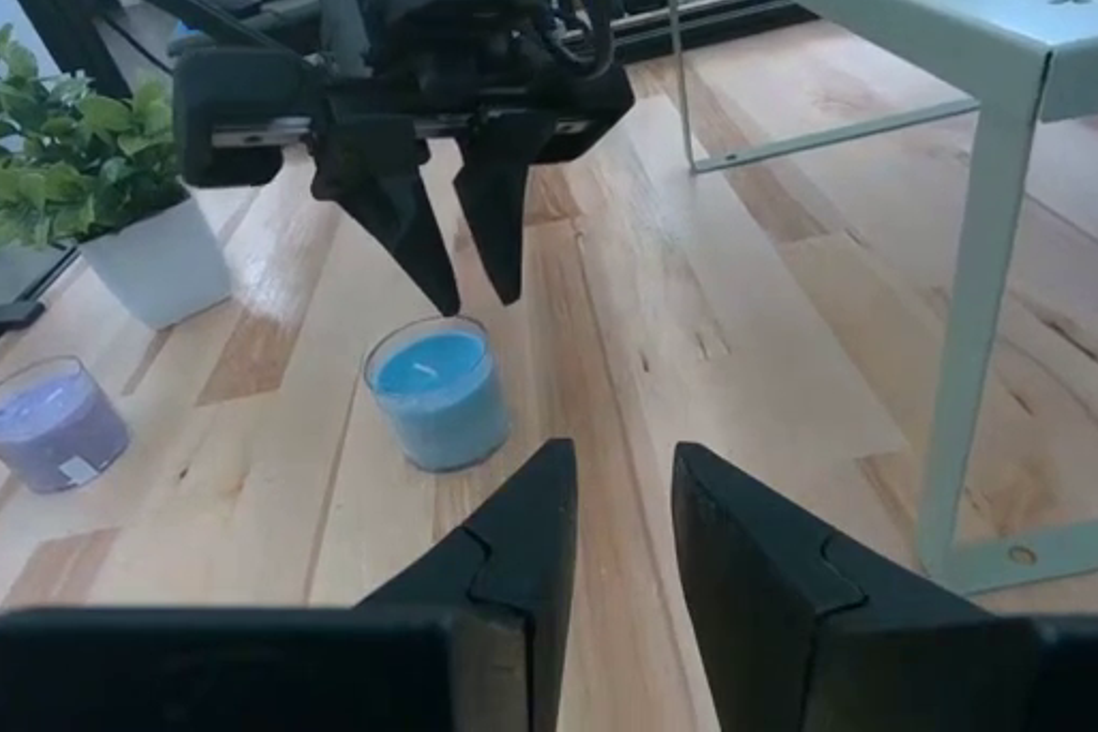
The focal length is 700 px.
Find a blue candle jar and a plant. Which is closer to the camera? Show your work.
Blue candle jar: pixel (433, 377), depth ≈ 27.6 cm
Plant: pixel (71, 176), depth ≈ 34.3 cm
Depths: 27.6 < 34.3
Closer: blue candle jar
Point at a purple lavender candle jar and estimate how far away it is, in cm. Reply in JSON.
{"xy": [41, 418], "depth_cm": 31.5}
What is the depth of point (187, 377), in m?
0.383
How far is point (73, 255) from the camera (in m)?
0.558
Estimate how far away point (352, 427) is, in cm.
32.0
